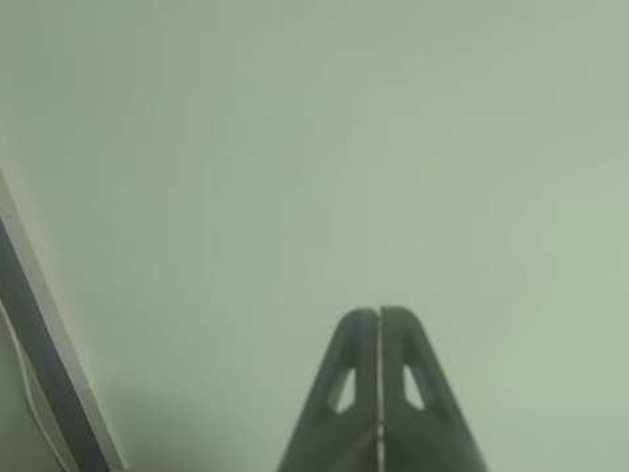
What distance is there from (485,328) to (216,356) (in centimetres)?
34.6

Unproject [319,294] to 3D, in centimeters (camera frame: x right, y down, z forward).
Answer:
(0.7, 7.0, 76.7)

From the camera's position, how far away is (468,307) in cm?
74.1

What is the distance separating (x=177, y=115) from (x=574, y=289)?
47.6 centimetres

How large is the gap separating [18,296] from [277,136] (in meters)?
0.396

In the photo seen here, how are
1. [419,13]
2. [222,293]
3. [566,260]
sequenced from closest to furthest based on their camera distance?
[419,13] → [566,260] → [222,293]

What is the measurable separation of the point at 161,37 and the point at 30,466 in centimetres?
58.0

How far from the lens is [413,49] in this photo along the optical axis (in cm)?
61.5

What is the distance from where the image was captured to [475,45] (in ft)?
1.979

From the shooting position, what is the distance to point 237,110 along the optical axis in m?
0.676

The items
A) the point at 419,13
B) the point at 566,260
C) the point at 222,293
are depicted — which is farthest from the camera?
the point at 222,293

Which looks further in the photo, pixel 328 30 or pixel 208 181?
pixel 208 181

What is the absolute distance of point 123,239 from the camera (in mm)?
776

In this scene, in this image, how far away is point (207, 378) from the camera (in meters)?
0.861

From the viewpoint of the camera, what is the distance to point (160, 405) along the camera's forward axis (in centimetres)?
89.9

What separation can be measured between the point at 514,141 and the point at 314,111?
0.205 metres

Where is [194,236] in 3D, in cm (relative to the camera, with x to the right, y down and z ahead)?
(-13.6, 0.0, 75.6)

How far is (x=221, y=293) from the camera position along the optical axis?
2.588 ft

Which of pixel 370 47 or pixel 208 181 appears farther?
pixel 208 181

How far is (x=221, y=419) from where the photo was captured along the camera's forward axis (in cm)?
89.4

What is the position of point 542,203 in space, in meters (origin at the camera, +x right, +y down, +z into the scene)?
(0.243, -0.036, 0.663)

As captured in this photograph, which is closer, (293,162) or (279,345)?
(293,162)

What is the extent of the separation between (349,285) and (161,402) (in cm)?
33.5
